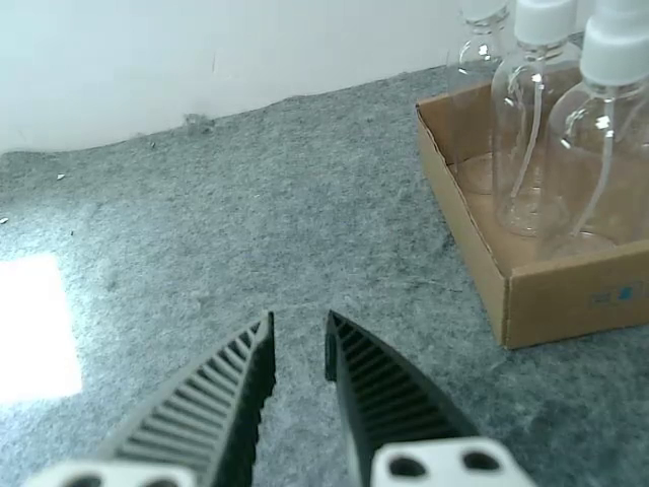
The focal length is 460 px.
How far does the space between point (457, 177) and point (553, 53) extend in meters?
0.147

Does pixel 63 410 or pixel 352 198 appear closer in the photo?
pixel 63 410

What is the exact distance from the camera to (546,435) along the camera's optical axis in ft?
0.688

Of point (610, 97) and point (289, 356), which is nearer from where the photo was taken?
point (610, 97)

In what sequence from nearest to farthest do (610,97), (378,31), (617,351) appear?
(610,97) < (617,351) < (378,31)

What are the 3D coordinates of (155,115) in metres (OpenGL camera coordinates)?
(-0.212, 0.165, -0.578)

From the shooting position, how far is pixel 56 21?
0.505 m

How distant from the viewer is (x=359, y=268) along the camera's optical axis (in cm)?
31.6

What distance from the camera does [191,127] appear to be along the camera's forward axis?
56.8cm

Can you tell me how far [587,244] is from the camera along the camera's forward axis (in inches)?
9.79

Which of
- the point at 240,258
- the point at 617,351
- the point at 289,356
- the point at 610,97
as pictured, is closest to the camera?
the point at 610,97

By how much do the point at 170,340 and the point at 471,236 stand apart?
212 millimetres

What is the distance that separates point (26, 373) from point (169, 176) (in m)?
0.238

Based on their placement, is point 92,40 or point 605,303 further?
point 92,40

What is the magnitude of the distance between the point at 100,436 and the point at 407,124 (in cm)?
34.9

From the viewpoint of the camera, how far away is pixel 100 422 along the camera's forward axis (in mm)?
287

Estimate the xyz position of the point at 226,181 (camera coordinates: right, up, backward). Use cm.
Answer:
(-9.7, 6.5, -45.3)

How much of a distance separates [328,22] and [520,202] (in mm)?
299

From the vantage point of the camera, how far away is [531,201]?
0.286 metres

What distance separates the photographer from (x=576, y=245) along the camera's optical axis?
0.253 m

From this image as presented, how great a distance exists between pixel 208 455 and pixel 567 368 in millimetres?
208

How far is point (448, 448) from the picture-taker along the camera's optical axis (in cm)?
7.5

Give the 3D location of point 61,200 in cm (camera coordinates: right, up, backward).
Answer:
(-30.6, 5.3, -53.5)
